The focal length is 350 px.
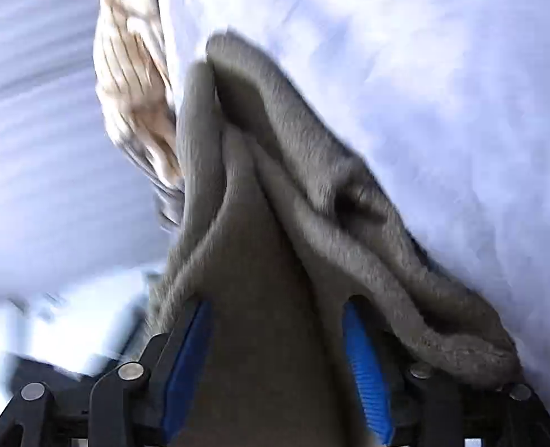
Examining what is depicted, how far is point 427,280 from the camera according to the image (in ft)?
0.34

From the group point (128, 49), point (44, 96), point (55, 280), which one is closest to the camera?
point (128, 49)

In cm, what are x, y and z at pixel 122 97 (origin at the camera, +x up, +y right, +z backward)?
(20.5, -25.0, -50.0)

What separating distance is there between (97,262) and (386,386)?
2.50 meters

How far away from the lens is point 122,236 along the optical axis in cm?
217.4

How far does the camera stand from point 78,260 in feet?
6.90

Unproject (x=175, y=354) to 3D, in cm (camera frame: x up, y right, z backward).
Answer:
(-3.8, -2.9, -9.1)

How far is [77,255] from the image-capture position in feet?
6.80

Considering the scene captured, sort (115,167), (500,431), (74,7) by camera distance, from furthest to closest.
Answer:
(115,167) > (74,7) > (500,431)

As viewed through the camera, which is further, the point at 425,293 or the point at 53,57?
the point at 53,57

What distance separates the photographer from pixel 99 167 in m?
1.75

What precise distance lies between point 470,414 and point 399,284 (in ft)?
0.16

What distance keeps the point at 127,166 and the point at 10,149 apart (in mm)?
709

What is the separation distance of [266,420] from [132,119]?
1.713 feet

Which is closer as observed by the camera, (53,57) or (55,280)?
(53,57)

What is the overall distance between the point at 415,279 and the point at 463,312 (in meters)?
0.02

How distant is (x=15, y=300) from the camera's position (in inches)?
78.26

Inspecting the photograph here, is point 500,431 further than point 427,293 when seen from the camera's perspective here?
No

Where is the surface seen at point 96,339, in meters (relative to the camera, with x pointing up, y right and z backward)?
(-0.781, -1.194, -1.996)

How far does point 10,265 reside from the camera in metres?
1.80

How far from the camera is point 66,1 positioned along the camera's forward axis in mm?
1074

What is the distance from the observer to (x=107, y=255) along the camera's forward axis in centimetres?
221.1

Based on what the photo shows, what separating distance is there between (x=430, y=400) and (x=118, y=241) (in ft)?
7.83
